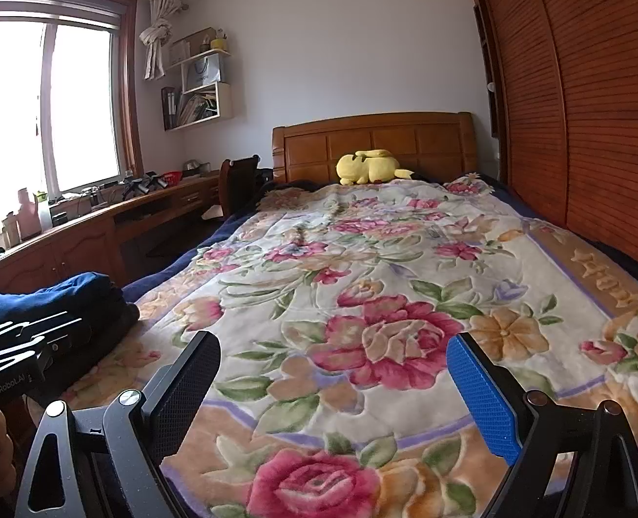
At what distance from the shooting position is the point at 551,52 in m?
0.683

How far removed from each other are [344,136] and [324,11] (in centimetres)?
108.1

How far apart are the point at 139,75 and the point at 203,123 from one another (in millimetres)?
716

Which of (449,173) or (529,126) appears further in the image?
(449,173)

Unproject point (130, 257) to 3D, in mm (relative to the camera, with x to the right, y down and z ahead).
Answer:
(-1054, -5, 1448)

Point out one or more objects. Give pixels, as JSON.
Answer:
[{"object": "floral blanket", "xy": [385, 287]}]

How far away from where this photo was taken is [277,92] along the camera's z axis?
6.676 feet

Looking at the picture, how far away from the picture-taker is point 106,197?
146.7 cm

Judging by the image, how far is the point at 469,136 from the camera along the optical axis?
177.8 cm

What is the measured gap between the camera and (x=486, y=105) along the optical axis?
1738 millimetres

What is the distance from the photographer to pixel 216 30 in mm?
1866

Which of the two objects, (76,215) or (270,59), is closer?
(76,215)

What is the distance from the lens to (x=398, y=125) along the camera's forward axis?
187.7 centimetres

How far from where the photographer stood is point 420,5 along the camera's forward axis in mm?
1568

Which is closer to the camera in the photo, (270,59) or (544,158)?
(544,158)

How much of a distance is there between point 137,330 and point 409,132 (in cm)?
195.0

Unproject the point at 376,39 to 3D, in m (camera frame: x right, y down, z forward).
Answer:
(0.404, -1.613, 1.751)

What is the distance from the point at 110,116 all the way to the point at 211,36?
40.57 inches
